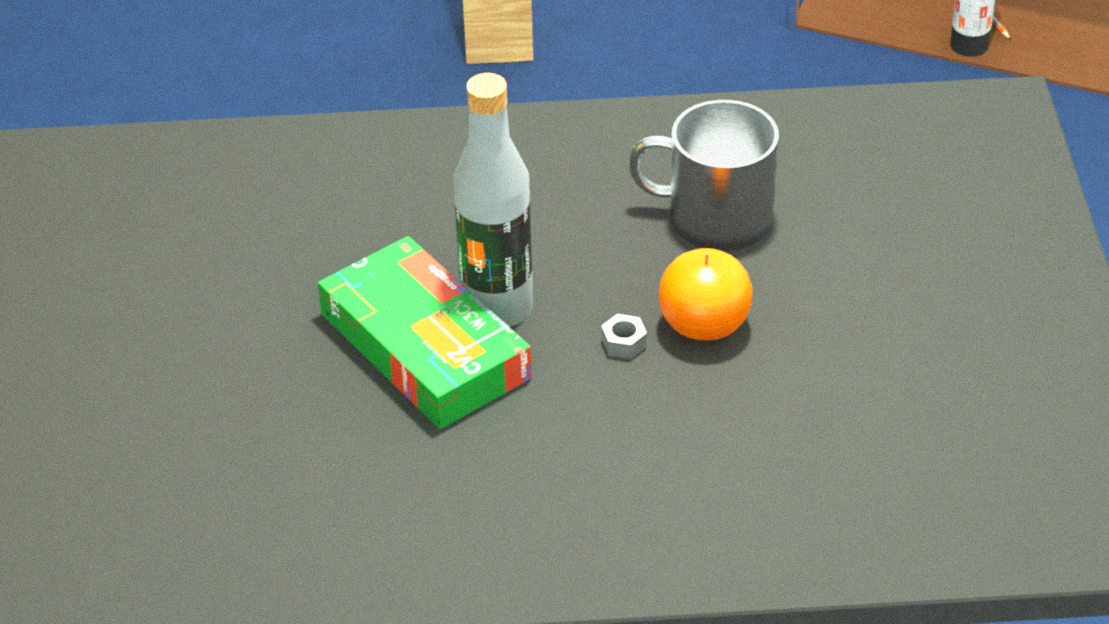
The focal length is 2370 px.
The bottle at <493, 207> — depth? Answer in a sentence. -> The estimated depth of the bottle at <493, 207> from the camera is 186 centimetres.
At what distance from the camera does the mug at <713, 190> appear? Answer in a sentence. -> From the viewpoint of this photo, the mug at <713, 190> is 197 centimetres away.
Along the viewing direction, how far away is the nut at <623, 329>? Answer in a sentence. -> The nut at <623, 329> has a depth from the camera of 194 centimetres.
Is the point at <569, 124> further back in the scene than the point at <842, 606>? Return a boolean. -> True
Nearer to camera: the point at <173, 458>, or the point at <626, 88>? Answer in a sentence. -> Looking at the point at <173, 458> and the point at <626, 88>, what sits nearer the lens is the point at <173, 458>.
Depth of the point at <745, 161> from the viewer? Answer in a sentence. -> The estimated depth of the point at <745, 161> from the camera is 205 centimetres.
